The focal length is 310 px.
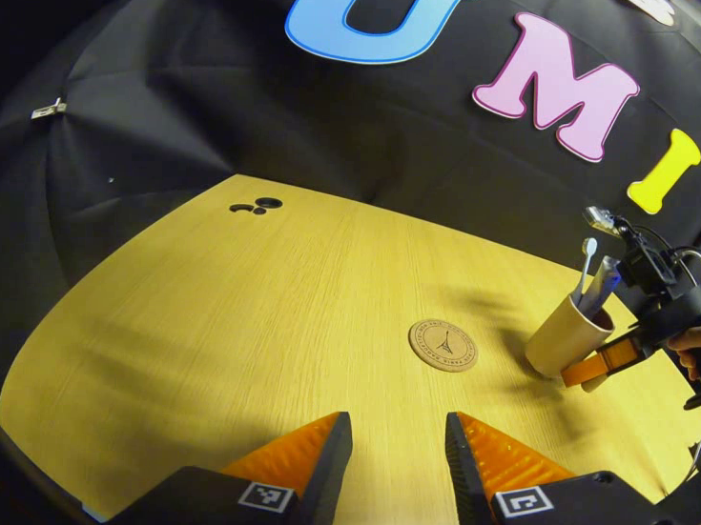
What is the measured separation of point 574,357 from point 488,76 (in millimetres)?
573

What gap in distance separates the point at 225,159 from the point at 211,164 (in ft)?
0.12

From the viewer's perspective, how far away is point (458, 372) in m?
0.31

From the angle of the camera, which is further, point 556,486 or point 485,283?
point 485,283

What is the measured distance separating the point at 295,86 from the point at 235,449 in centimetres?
63.8

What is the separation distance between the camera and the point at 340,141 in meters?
0.60

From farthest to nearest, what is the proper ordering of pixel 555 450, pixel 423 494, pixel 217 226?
pixel 217 226, pixel 555 450, pixel 423 494

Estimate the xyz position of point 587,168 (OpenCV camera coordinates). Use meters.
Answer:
(0.540, -0.272, 0.528)

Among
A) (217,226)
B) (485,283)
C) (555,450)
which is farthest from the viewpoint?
(485,283)

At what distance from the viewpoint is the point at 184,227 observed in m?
0.44

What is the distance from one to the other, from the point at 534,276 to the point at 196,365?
0.67 meters

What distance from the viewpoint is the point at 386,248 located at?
21.09 inches

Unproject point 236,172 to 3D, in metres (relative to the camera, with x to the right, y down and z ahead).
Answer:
(-0.278, -0.240, 0.664)

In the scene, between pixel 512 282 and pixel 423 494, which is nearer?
pixel 423 494

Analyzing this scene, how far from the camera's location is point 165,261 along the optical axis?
1.158 feet

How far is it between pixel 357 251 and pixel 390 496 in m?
0.40

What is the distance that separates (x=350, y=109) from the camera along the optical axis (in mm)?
538

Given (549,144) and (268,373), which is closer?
(268,373)

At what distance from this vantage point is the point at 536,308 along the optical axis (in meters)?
0.48

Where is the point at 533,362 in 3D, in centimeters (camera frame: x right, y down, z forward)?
(23.8, 15.0, 33.0)

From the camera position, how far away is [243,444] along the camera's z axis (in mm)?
188

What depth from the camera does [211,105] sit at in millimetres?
516

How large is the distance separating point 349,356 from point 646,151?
864mm
